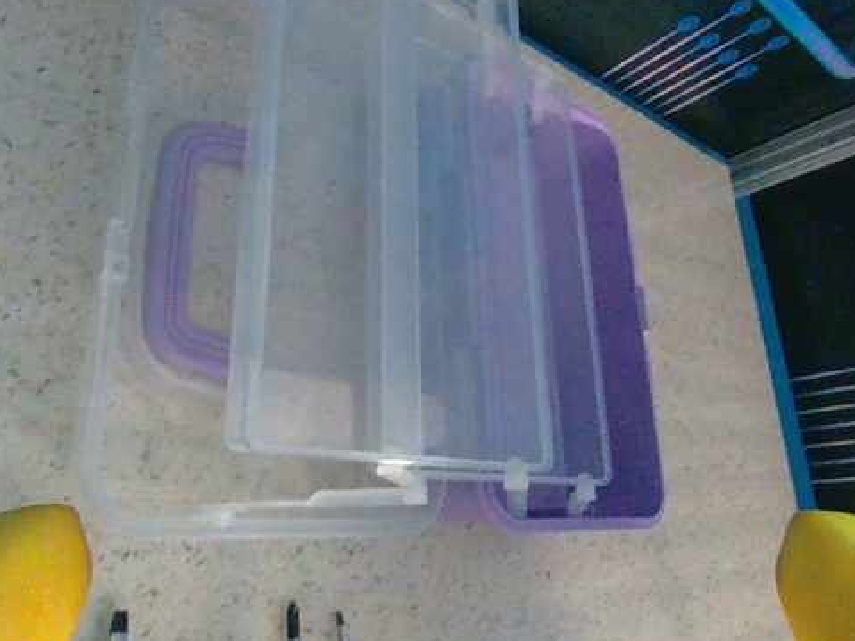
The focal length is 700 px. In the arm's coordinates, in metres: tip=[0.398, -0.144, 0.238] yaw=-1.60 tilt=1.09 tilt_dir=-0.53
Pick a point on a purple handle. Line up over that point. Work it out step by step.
Purple handle: pixel (181, 265)
Going straight down, the gripper lands at: (11, 570)
Error right in the picture ≈ 0.041 m
Error up in the picture ≈ 0.133 m
Picture right, in the arm's axes = (cos(yaw), sin(yaw)) = (cos(-1.60), sin(-1.60)) = (-0.029, -1.000)
Picture up, in the arm's axes = (-sin(yaw), cos(yaw)) = (1.000, -0.029)
Move = error right × picture right + error up × picture up = 0.041 × (-0.029, -1.000) + 0.133 × (1.000, -0.029) = (0.132, -0.045) m
New position = tip + move = (0.398, -0.144) + (0.132, -0.045) = (0.530, -0.189) m
Distance to move = √(0.132² + (-0.045)²) = 0.139 m
Lined up before moving (within 0.02 m)? 0.139 ≥ 0.02, so no
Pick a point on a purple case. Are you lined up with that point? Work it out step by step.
Purple case: pixel (620, 313)
Going straight down, the gripper lands at: (11, 570)
Error right in the picture ≈ 0.303 m
Error up in the picture ≈ 0.164 m
Picture right, in the arm's axes = (cos(yaw), sin(yaw)) = (cos(-1.60), sin(-1.60)) = (-0.029, -1.000)
Picture up, in the arm's axes = (-sin(yaw), cos(yaw)) = (1.000, -0.029)
Move = error right × picture right + error up × picture up = 0.303 × (-0.029, -1.000) + 0.164 × (1.000, -0.029) = (0.155, -0.308) m
New position = tip + move = (0.398, -0.144) + (0.155, -0.308) = (0.553, -0.452) m
Distance to move = √(0.155² + (-0.308)²) = 0.345 m
Lined up (within 0.02 m)? 0.345 ≥ 0.02, so no
